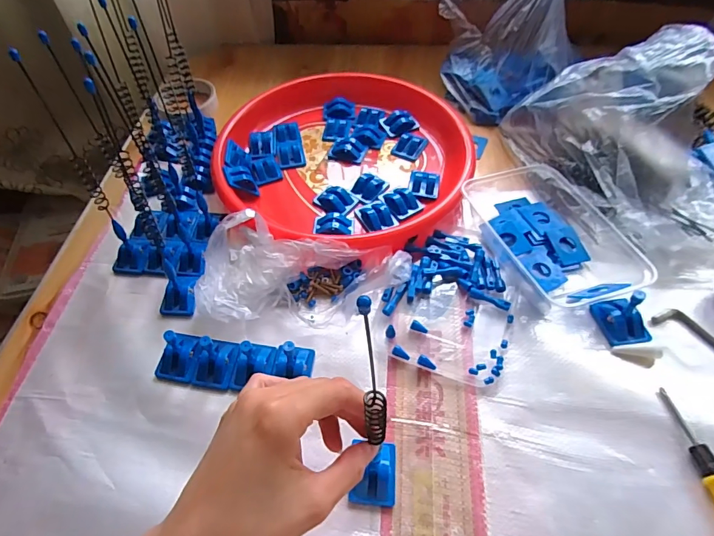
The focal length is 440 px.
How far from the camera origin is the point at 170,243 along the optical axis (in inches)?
17.86

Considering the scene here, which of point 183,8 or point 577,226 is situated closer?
point 577,226

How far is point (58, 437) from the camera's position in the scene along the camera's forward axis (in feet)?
1.112

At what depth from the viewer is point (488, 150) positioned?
1.923 ft

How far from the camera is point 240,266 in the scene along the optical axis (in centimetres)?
41.4

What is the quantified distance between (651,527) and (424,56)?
2.112 ft

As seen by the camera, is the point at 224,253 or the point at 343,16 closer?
the point at 224,253

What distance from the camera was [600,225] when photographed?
0.468 m

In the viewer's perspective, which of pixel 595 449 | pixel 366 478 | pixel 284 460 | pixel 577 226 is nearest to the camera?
pixel 284 460

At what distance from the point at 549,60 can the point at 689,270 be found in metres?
0.288

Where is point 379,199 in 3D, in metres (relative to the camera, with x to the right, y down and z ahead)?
(0.024, -0.078, 0.510)

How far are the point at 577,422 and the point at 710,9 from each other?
2.136 ft

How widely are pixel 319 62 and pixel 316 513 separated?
2.249 feet

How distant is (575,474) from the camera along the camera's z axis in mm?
348

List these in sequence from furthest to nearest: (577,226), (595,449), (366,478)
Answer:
(577,226) > (595,449) > (366,478)

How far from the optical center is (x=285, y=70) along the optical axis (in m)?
0.720

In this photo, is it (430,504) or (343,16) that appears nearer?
(430,504)

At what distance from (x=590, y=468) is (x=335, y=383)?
227mm

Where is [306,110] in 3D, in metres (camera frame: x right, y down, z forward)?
(-0.073, -0.220, 0.611)

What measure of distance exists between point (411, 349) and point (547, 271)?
15.7cm

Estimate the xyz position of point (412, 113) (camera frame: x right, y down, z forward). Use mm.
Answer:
(72, -207, 603)

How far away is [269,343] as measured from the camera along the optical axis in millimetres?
410

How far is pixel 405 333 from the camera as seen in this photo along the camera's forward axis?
0.414m
